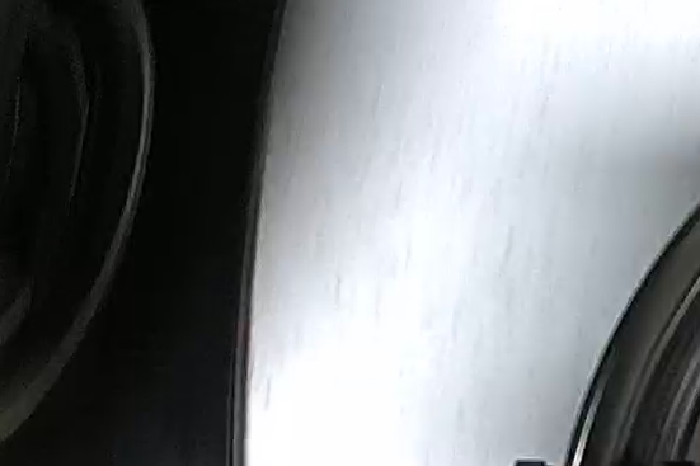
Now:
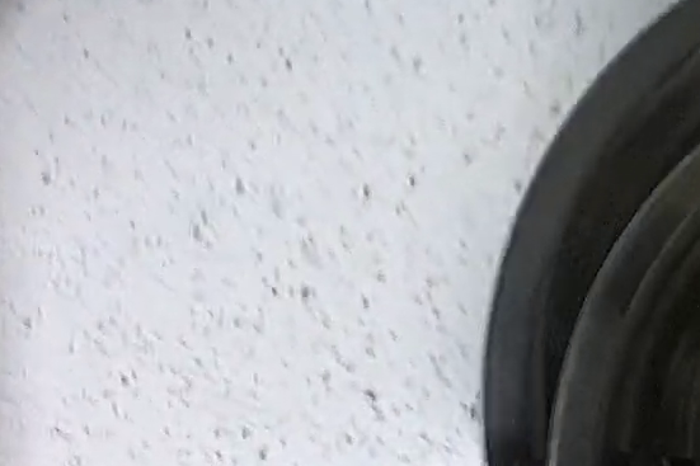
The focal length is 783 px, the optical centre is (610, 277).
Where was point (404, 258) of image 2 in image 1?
out of view
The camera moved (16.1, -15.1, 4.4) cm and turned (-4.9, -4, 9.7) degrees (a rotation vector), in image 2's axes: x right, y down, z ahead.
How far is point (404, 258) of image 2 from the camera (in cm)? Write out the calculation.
Same point in image 1: out of view, so can't triangulate
Depth ~ 18.6 cm
